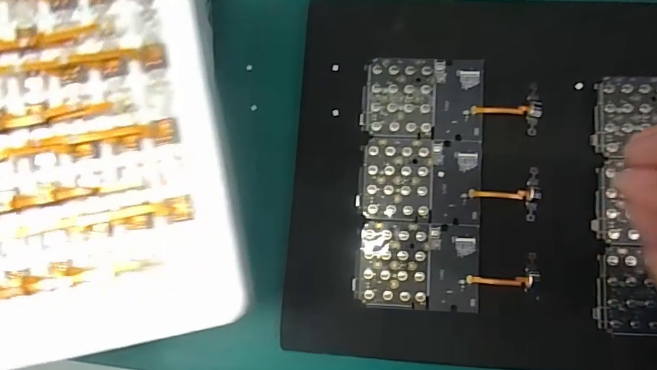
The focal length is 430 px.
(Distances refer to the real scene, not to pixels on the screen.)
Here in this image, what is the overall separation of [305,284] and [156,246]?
133 millimetres

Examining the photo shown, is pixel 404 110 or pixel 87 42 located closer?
pixel 87 42

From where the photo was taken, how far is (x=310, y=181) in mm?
308

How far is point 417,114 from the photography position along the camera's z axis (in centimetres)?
28.3

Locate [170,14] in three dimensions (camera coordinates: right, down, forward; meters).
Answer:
(-0.070, -0.077, 0.204)

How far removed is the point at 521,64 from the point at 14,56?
0.650 metres

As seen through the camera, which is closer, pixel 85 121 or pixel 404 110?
pixel 85 121

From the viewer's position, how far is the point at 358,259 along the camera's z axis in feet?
0.915

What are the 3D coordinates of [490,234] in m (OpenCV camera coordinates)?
(0.107, 0.033, 0.268)

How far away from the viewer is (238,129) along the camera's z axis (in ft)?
1.034

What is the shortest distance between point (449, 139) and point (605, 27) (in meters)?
0.479

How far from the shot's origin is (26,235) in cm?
19.5

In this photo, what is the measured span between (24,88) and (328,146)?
17.6 cm

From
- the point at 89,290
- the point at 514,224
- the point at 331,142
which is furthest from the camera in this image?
the point at 331,142

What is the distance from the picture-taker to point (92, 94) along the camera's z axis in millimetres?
200

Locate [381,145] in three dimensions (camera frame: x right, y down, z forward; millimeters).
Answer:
(37, -26, 285)

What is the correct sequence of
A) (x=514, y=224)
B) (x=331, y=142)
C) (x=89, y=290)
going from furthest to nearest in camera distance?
1. (x=331, y=142)
2. (x=514, y=224)
3. (x=89, y=290)

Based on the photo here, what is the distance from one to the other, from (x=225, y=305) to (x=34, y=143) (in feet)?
0.352

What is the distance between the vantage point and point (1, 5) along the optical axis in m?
0.206

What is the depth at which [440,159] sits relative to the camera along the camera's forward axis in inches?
10.91

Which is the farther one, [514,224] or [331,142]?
[331,142]

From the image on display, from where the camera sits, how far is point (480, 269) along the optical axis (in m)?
0.268

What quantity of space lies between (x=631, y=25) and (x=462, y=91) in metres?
0.459
